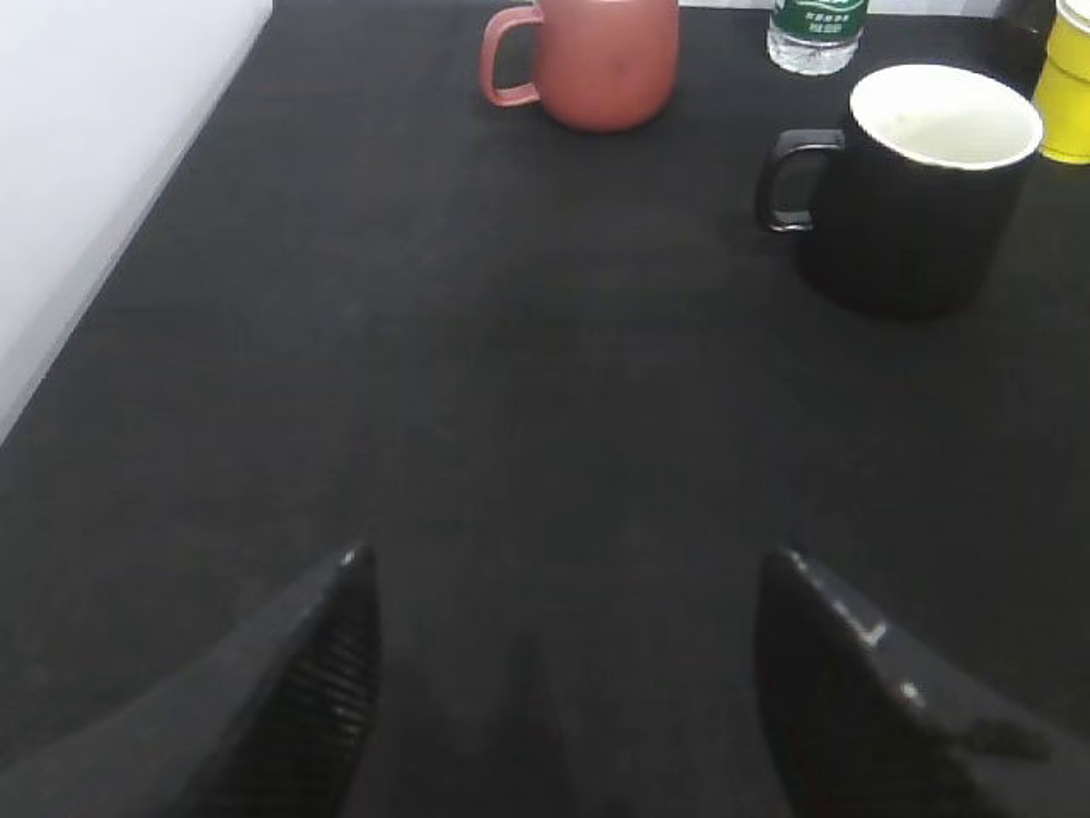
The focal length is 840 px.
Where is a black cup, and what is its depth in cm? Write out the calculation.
Position in the image: (920, 190)
Opposite edges: (841, 302), (937, 65)
Size in pixels = √((937 − 841)² + (302 − 65)²) = 256 px
True size ≈ 11.8 cm
Distance from the camera = focal length × true size ÷ size in pixels = 840 × 11.8 ÷ 256 = 38.7 cm
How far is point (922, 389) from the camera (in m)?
0.364
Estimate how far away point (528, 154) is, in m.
0.489
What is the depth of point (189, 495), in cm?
33.0
